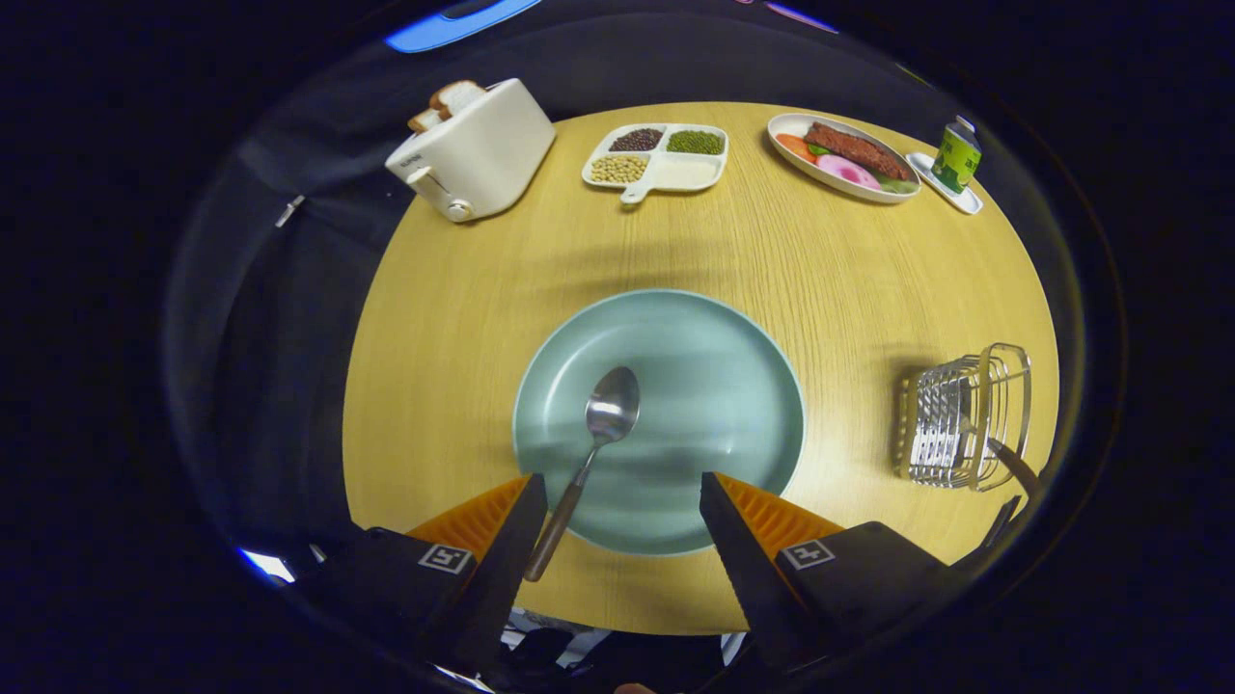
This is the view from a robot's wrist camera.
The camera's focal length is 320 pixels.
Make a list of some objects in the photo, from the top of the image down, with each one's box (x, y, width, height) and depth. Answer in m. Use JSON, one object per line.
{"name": "white toaster", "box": [385, 79, 171, 144], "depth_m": 0.244}
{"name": "white divided dish", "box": [581, 123, 148, 81], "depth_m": 0.272}
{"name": "teal plate", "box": [513, 289, 292, 266], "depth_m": 0.209}
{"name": "metal spoon", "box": [524, 366, 116, 215], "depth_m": 0.218}

